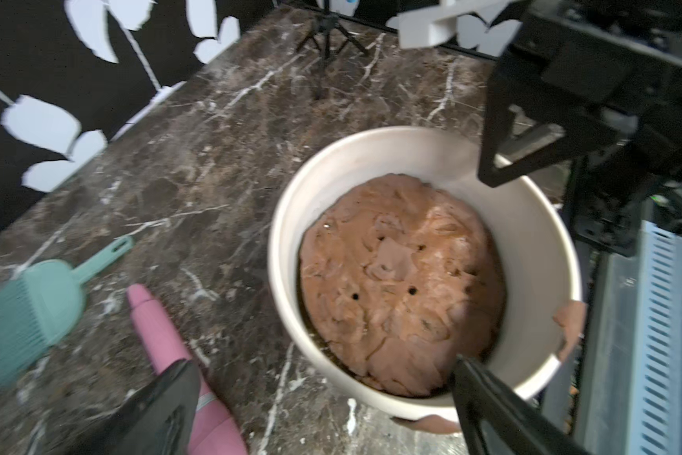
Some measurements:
Q: Is the separation between the pink toy microphone and the tool tip below 50 cm?
A: yep
